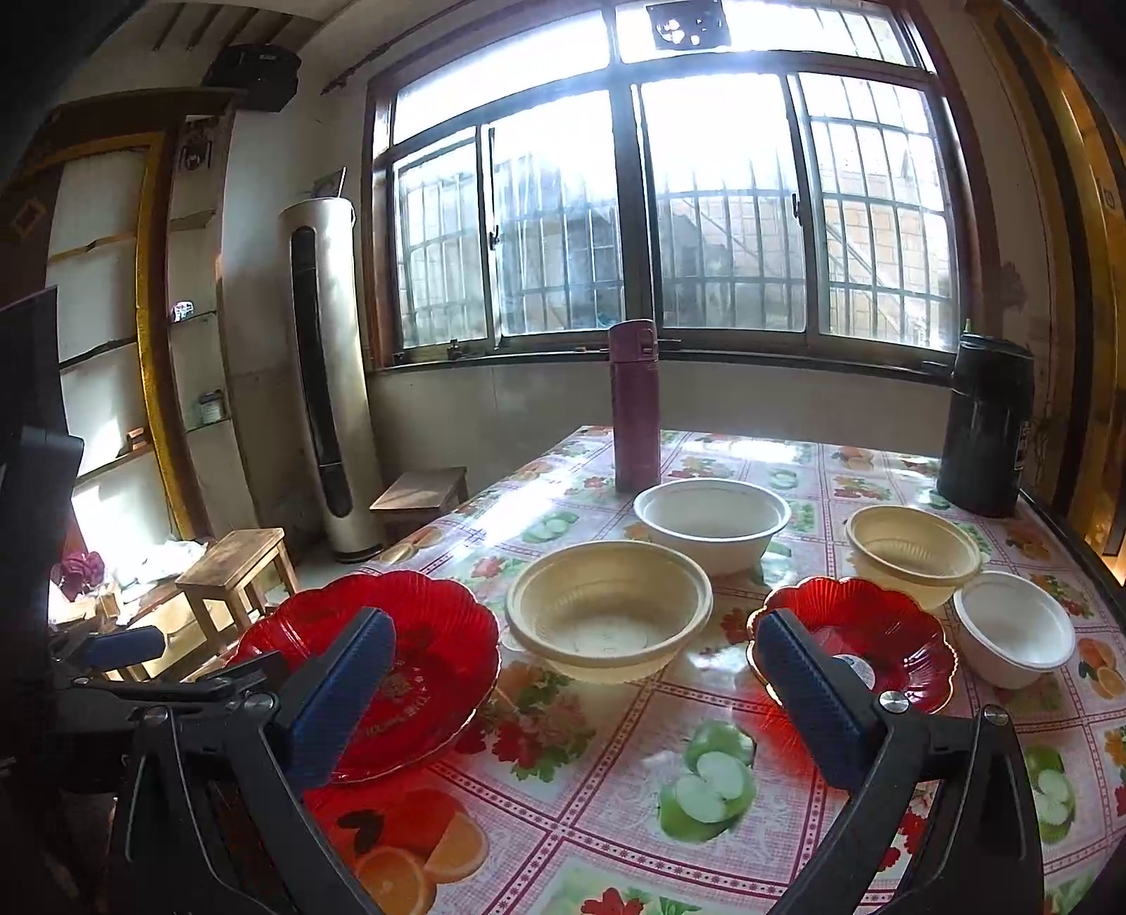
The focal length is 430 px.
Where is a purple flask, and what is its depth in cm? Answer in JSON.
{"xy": [633, 405], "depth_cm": 53.8}
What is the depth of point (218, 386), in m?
1.388
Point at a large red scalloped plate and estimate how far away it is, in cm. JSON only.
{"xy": [421, 654], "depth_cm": 29.7}
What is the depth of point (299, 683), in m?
0.071
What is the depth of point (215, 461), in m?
1.421
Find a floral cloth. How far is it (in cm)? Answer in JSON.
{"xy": [633, 774], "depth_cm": 19.8}
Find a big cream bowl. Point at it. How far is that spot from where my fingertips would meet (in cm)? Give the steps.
Where the fingertips would meet: pixel (578, 604), depth ≈ 12.9 cm
Big cream bowl: pixel (608, 609), depth ≈ 34.6 cm
Ahead = object depth - fingertip depth = 34.6 - 12.9 = 21.7 cm
Right of the fingertips ≈ 2.6 cm
Down from the fingertips ≈ 6.6 cm
Distance = √(ahead² + right² + down²) = √(21.7² + 2.6² + 6.6²) = 22.8 cm
